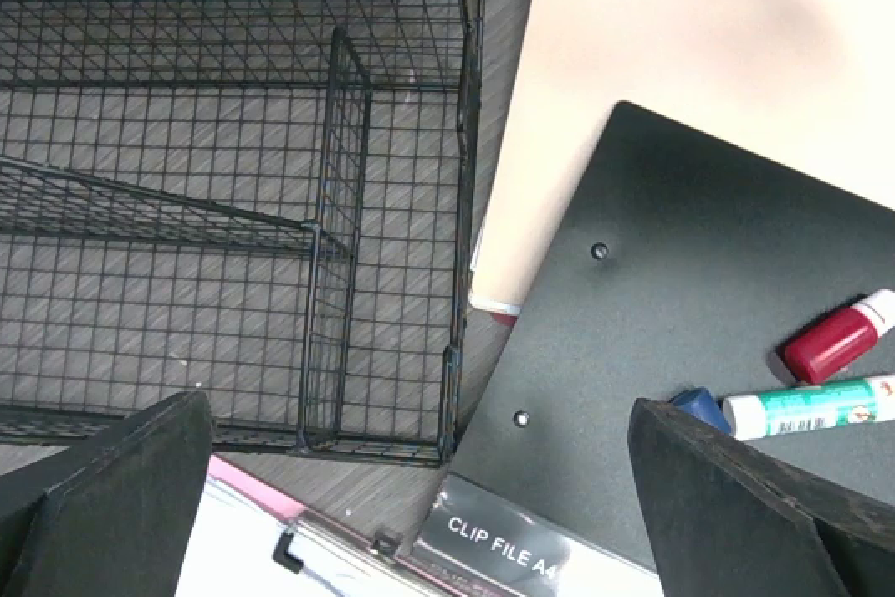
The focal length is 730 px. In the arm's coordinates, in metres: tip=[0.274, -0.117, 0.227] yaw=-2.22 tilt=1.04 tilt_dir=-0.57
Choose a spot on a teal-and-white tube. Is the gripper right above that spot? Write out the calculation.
Teal-and-white tube: pixel (880, 398)
Going straight down, the gripper lands at: (474, 426)
Error right in the image ≈ 0.175 m
Error up in the image ≈ 0.011 m
Image right, in the arm's axes = (cos(yaw), sin(yaw)) = (cos(-2.22), sin(-2.22)) = (-0.605, -0.797)
Image up, in the arm's axes = (-sin(yaw), cos(yaw)) = (0.797, -0.605)
Move = error right × image right + error up × image up = 0.175 × (-0.605, -0.797) + 0.011 × (0.797, -0.605) = (-0.097, -0.146) m
Target = tip + move = (0.274, -0.117) + (-0.097, -0.146) = (0.177, -0.263) m
Length of the move = √((-0.097)² + (-0.146)²) = 0.175 m
Lined up (within 0.02 m)? 0.175 ≥ 0.02, so no
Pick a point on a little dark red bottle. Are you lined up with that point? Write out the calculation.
Little dark red bottle: pixel (850, 328)
Going straight down, the gripper lands at: (474, 426)
Error right in the image ≈ 0.165 m
Error up in the image ≈ 0.041 m
Image right, in the arm's axes = (cos(yaw), sin(yaw)) = (cos(-2.22), sin(-2.22)) = (-0.605, -0.797)
Image up, in the arm's axes = (-sin(yaw), cos(yaw)) = (0.797, -0.605)
Move = error right × image right + error up × image up = 0.165 × (-0.605, -0.797) + 0.041 × (0.797, -0.605) = (-0.067, -0.156) m
Target = tip + move = (0.274, -0.117) + (-0.067, -0.156) = (0.207, -0.273) m
Length of the move = √((-0.067)² + (-0.156)²) = 0.170 m
Lined up (within 0.02 m)? 0.170 ≥ 0.02, so no
